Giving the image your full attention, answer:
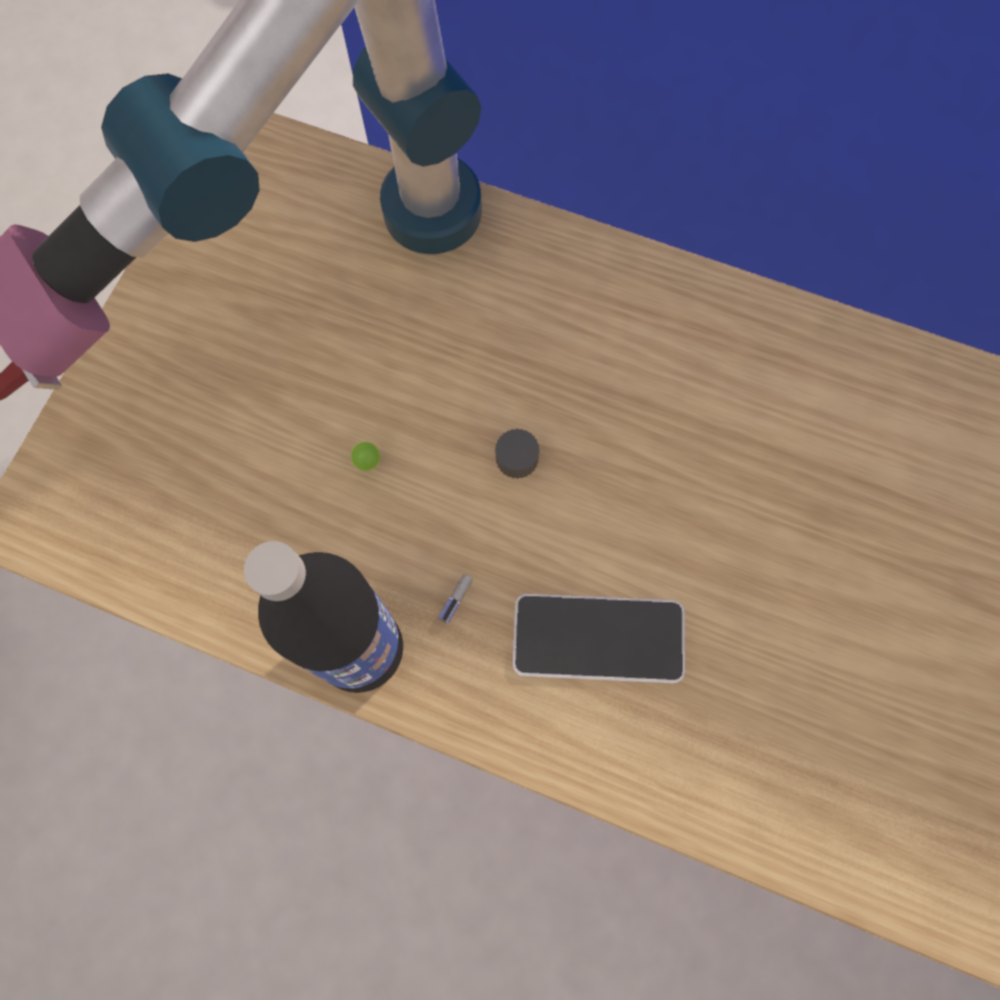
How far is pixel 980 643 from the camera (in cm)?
78.3

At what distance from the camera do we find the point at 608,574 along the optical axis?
0.806 metres

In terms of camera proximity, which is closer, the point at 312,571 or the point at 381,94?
the point at 312,571

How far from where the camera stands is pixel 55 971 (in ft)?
5.168

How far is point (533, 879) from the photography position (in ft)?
5.277

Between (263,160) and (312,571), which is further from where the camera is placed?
(263,160)

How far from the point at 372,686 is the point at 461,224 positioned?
0.437m

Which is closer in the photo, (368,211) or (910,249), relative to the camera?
(368,211)

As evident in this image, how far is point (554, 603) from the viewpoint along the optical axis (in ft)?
2.592

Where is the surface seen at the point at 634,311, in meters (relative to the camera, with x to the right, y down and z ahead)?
(0.129, -0.181, 0.882)

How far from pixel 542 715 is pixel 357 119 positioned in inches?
67.90

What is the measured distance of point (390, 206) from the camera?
880 millimetres

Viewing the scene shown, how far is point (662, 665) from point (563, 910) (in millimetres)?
1000

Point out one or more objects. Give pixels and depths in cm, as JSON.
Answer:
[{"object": "cap", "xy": [517, 453], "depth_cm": 81.5}, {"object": "ball", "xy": [365, 456], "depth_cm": 81.4}]

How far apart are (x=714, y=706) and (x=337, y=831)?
3.508ft

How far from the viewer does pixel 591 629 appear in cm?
78.3

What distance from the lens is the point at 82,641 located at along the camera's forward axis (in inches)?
68.68

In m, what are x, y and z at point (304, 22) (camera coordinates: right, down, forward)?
(-0.125, -0.305, 0.588)
